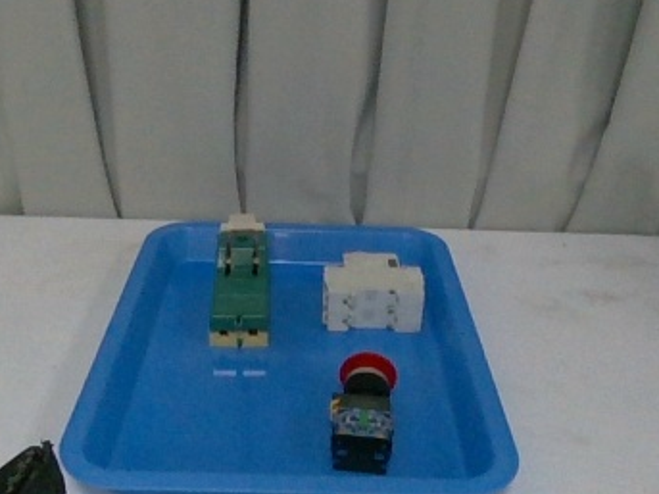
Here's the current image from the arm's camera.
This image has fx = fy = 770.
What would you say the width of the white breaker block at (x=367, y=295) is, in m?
0.075 m
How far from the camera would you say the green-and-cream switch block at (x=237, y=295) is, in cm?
57.8 cm
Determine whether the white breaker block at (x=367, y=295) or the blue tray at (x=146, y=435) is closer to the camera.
The blue tray
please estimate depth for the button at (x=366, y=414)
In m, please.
0.458 m
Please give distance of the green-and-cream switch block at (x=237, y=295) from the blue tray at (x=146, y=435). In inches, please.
5.4 in
